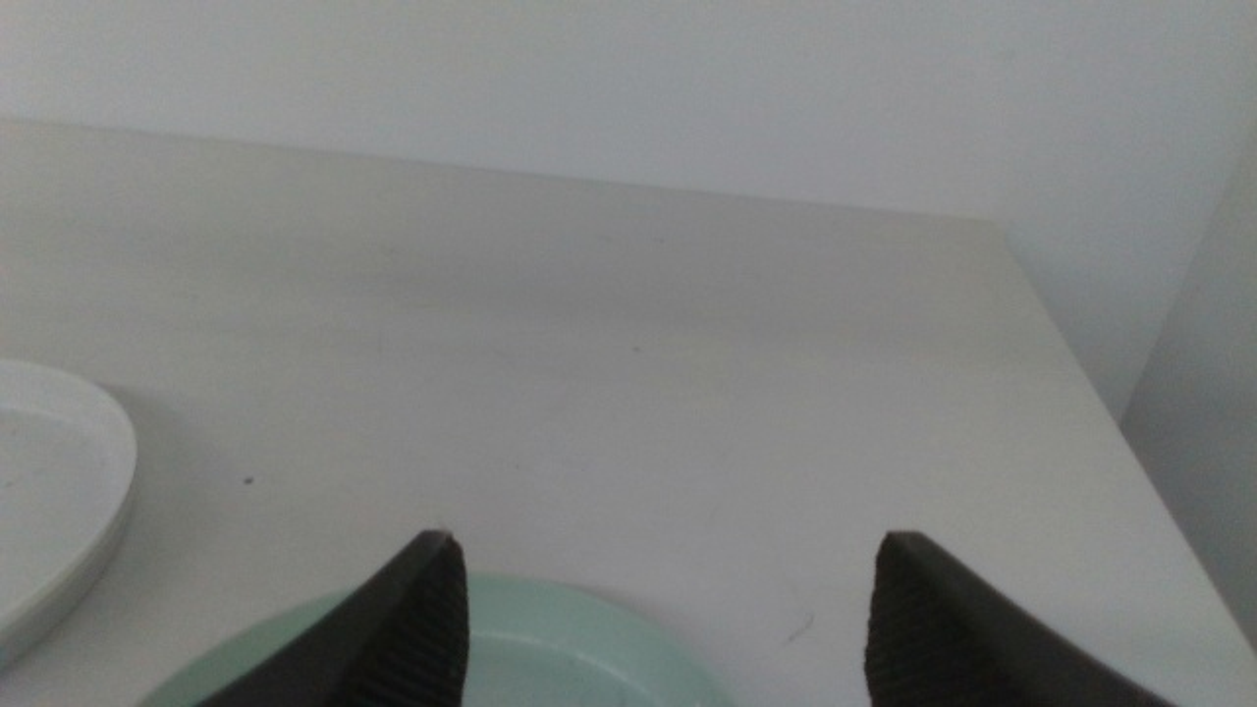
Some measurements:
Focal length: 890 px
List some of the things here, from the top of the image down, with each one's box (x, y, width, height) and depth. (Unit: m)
white plate: [0, 361, 136, 307]; 0.351 m
light green plate: [141, 573, 592, 134]; 0.282 m

